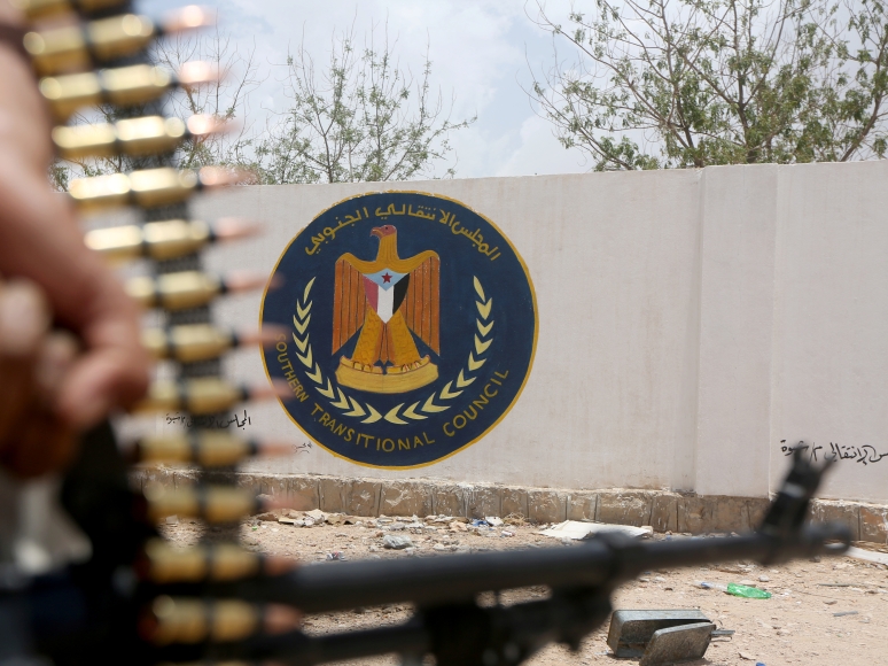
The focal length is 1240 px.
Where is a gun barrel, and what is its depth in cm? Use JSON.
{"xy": [524, 570], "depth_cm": 102.4}
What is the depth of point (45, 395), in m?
0.90
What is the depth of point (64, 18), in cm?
96.1
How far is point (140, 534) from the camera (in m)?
0.94
